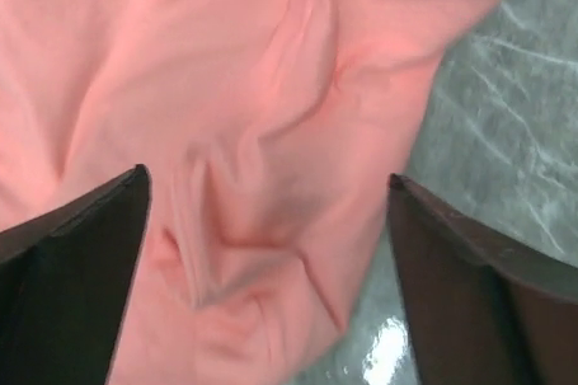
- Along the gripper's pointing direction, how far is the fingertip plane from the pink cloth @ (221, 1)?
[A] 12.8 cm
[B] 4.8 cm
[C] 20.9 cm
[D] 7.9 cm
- [C]
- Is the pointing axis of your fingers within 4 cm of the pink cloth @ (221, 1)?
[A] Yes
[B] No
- [B]
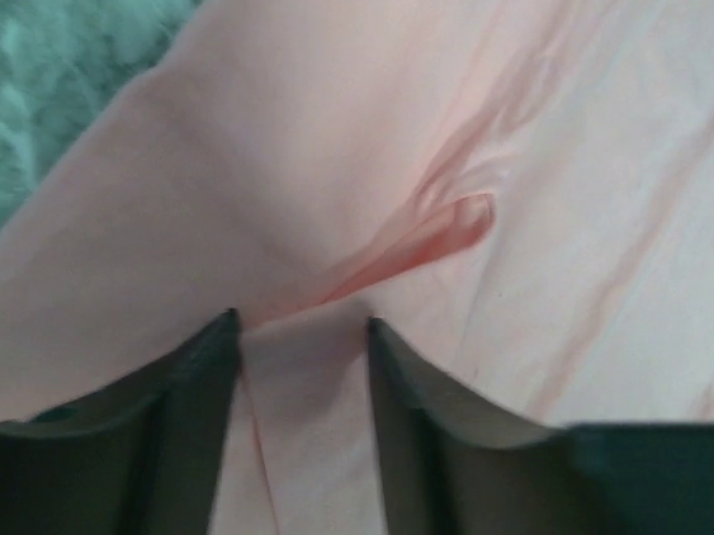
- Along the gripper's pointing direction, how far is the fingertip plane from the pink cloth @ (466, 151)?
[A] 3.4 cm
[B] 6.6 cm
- [B]
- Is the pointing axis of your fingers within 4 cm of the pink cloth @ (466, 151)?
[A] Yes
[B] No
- [B]
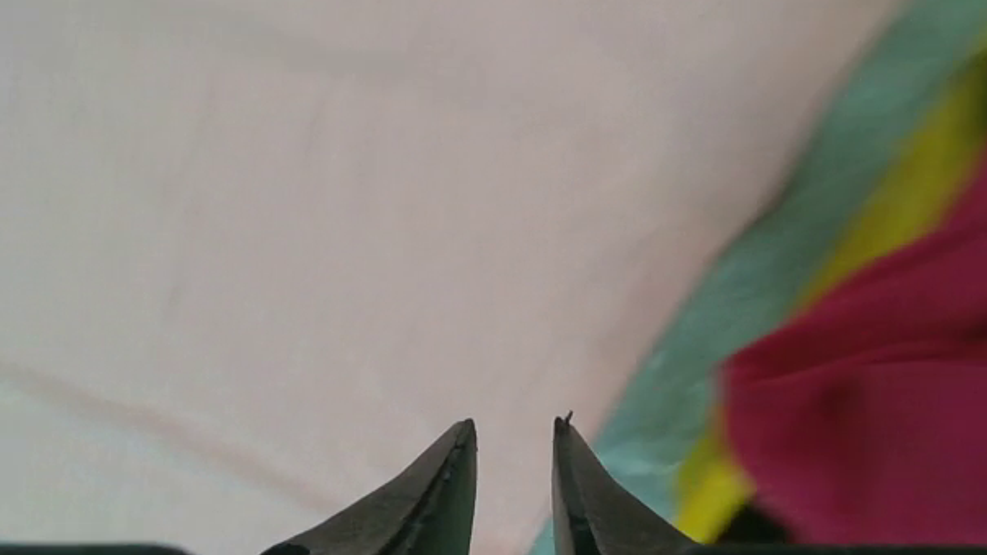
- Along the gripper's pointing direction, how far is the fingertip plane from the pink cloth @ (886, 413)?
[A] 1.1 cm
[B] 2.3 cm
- [B]
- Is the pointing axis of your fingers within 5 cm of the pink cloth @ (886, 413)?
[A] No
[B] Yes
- [A]
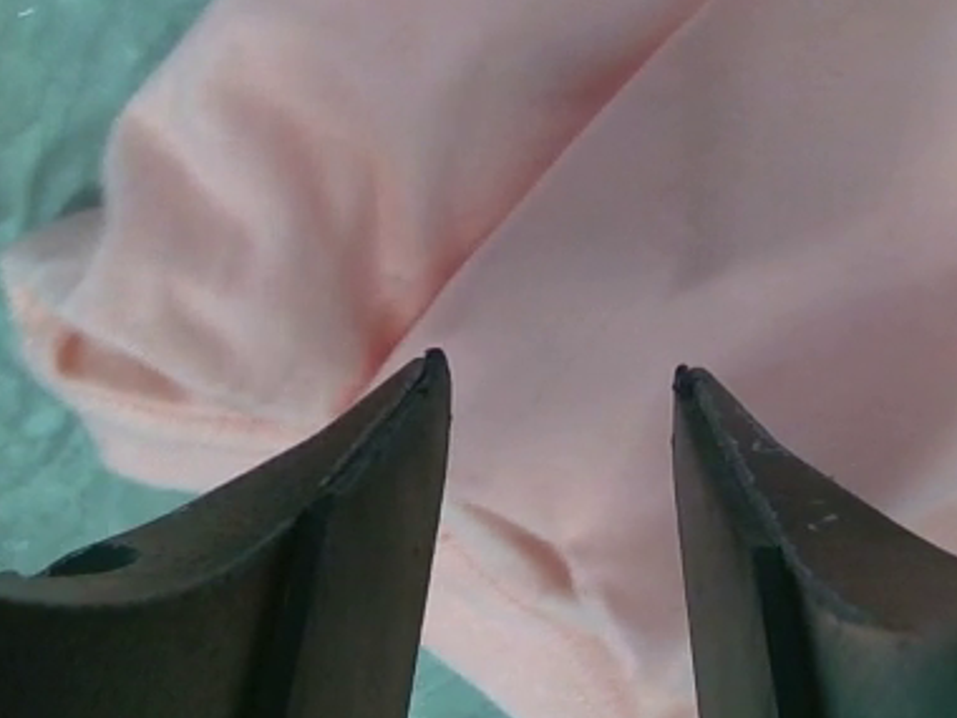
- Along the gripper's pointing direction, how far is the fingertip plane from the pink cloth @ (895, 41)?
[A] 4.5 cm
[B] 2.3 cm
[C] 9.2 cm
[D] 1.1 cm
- [A]
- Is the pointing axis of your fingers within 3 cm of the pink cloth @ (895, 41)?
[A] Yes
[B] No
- [B]
